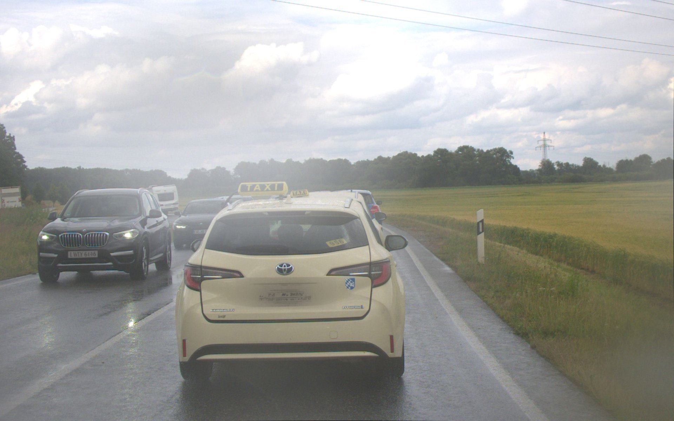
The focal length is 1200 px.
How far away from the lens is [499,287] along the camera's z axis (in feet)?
56.0

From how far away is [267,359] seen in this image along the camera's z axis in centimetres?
834

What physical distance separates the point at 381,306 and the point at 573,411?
149cm

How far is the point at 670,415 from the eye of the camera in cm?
799

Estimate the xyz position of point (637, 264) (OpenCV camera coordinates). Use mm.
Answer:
(6237, 1186, 24795)

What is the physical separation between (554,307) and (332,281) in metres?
6.26

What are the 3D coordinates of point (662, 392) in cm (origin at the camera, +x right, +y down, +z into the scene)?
(239, 134, 875)

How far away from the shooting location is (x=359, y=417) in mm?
8111

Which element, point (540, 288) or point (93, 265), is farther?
point (93, 265)

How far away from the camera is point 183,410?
847cm

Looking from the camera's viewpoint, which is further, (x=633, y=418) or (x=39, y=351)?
(x=39, y=351)

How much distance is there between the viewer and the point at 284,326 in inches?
330

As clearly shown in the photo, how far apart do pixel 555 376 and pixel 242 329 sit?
9.03 ft

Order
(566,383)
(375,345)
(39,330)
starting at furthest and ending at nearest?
1. (39,330)
2. (566,383)
3. (375,345)

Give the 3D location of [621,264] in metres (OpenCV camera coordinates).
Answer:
(6.41, 1.29, 26.87)

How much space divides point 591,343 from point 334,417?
3.51 metres

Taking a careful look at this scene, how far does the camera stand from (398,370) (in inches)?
338

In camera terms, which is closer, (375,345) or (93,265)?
(375,345)

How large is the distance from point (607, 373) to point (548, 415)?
62.3 inches

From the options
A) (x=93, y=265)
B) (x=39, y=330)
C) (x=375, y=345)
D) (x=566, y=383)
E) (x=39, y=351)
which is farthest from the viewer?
(x=93, y=265)

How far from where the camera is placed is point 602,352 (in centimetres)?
1042

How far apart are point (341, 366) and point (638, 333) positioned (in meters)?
4.49

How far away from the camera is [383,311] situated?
8426mm
